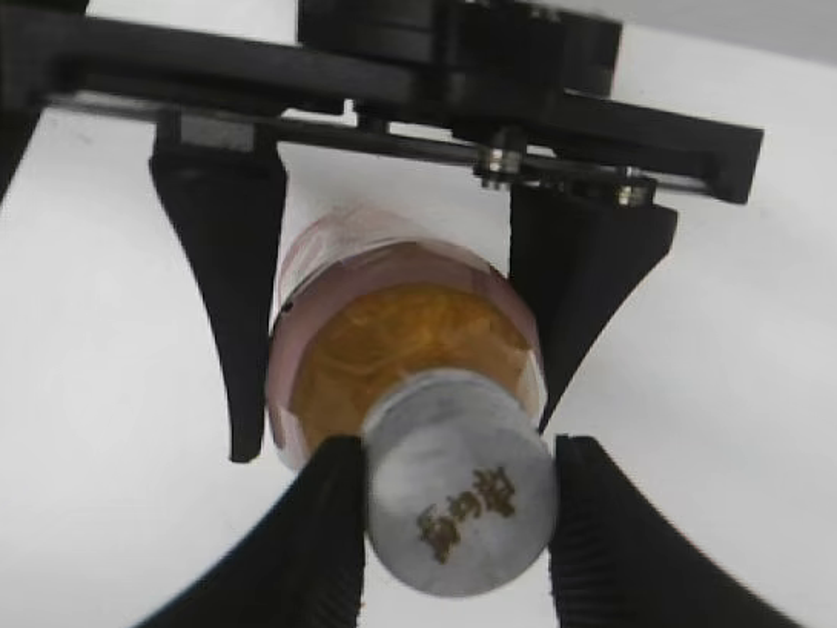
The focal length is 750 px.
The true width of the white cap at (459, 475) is 27 mm.
